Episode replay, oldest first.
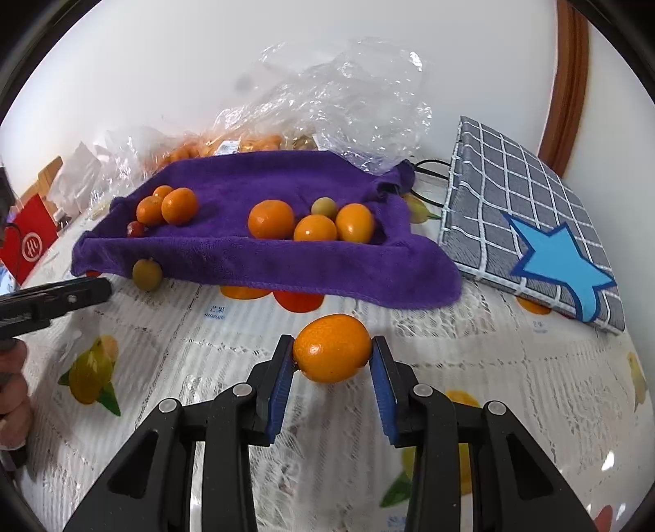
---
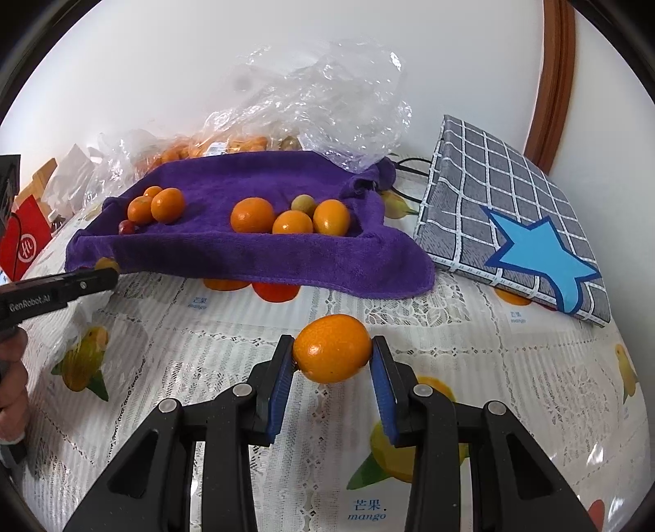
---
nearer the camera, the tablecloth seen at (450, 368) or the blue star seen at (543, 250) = tablecloth
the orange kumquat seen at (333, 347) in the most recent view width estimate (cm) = 3.4
